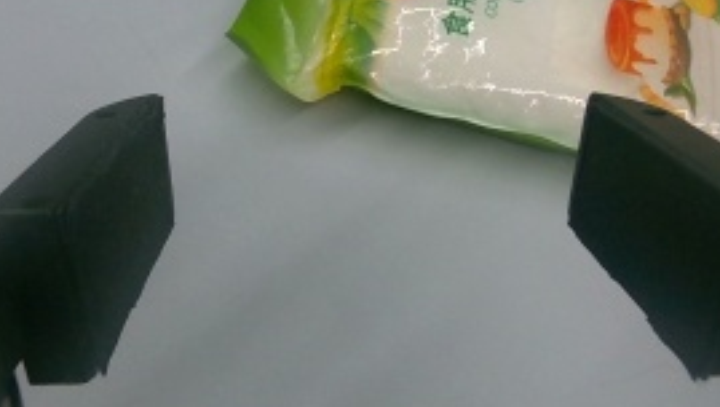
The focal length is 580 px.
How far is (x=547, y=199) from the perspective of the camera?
23.1cm

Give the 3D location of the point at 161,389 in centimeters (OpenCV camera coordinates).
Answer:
(-6.4, 5.9, 18.8)

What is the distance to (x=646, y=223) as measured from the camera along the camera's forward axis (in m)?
0.09

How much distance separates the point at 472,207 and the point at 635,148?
0.447ft

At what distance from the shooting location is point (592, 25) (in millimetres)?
229

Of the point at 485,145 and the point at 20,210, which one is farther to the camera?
the point at 485,145

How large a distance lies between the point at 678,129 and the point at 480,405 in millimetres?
134

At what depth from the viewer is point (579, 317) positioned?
21.5 centimetres

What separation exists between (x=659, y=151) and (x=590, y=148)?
0.048ft

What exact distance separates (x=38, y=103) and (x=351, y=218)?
130mm

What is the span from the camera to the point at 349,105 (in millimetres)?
235

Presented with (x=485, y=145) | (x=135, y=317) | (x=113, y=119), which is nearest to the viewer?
(x=113, y=119)

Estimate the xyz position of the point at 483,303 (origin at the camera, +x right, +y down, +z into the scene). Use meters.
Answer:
(0.044, 0.035, 0.212)

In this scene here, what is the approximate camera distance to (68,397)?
183mm

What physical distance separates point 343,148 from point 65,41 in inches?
4.86

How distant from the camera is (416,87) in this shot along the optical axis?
216 millimetres

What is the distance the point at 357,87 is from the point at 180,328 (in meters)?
0.11

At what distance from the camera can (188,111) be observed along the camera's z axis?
0.737 ft

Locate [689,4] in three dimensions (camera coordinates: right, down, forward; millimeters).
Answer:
(136, -83, 239)

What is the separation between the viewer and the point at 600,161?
0.318 feet

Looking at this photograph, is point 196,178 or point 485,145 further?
point 485,145

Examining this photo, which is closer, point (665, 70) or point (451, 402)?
point (451, 402)

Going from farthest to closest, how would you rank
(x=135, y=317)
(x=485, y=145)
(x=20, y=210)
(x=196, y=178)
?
(x=485, y=145) → (x=196, y=178) → (x=135, y=317) → (x=20, y=210)
